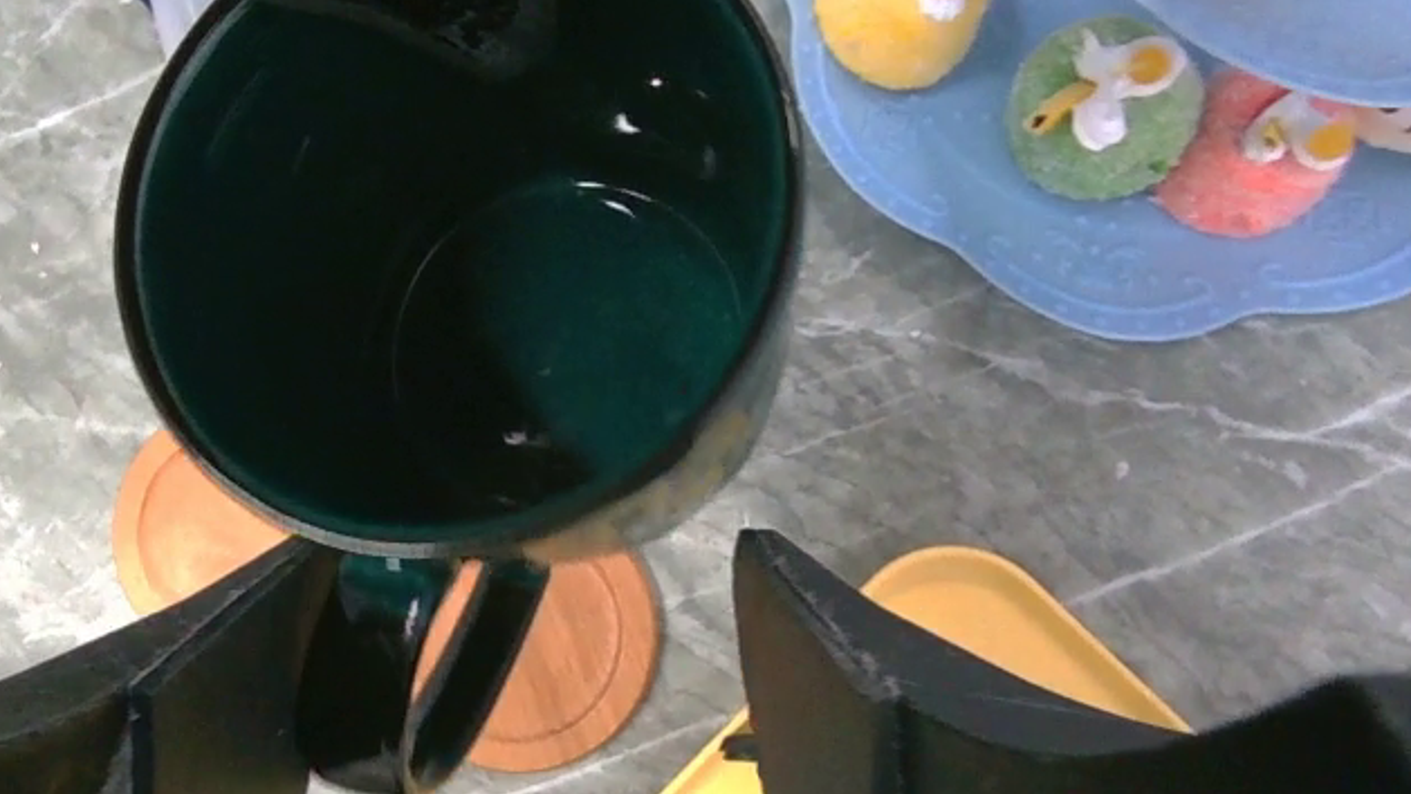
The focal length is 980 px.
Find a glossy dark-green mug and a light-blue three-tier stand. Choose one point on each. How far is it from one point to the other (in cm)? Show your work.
Glossy dark-green mug: at (463, 297), depth ≈ 18.6 cm
Light-blue three-tier stand: at (1046, 274), depth ≈ 31.2 cm
Offset in the image plane ≈ 17.4 cm
Depth offset = 31.2 - 18.6 = 12.6 cm
Distance = √(offset in the image plane² + depth offset²) = √(17.4² + 12.6²) = 21.5 cm
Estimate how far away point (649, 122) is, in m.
0.157
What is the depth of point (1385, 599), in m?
0.305
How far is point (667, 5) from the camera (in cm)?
12.8
